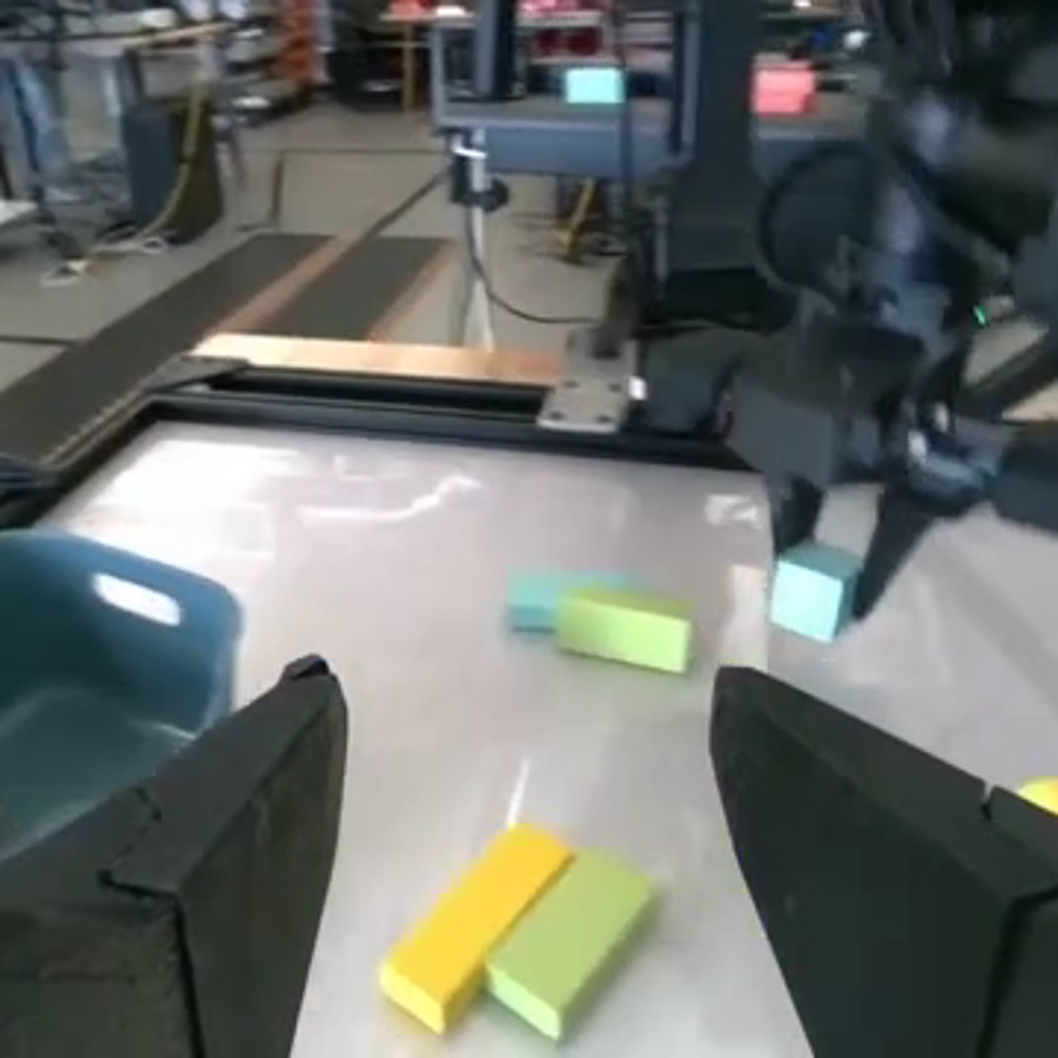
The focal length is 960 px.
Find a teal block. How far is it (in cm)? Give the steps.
Location: (812, 586)
Endpoints: (802, 633), (825, 545)
Span in the image = sqrt((825 - 802)**2 + (633 - 545)**2) = 91 px
Real span ~ 3.9 cm
Depth = focal length * real span / span in the image = 960 * 3.9 / 91 = 41.1 cm
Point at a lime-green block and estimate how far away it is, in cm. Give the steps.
Location: (624, 627)
Endpoints: (560, 612), (692, 640)
Span in the image = sqrt((692 - 560)**2 + (640 - 612)**2) = 135 px
Real span ~ 6.1 cm
Depth = focal length * real span / span in the image = 960 * 6.1 / 135 = 43.4 cm
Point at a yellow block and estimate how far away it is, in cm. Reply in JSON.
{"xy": [433, 965], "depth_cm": 30.0}
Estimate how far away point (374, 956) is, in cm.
31.7
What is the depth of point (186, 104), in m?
4.277
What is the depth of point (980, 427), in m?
0.334
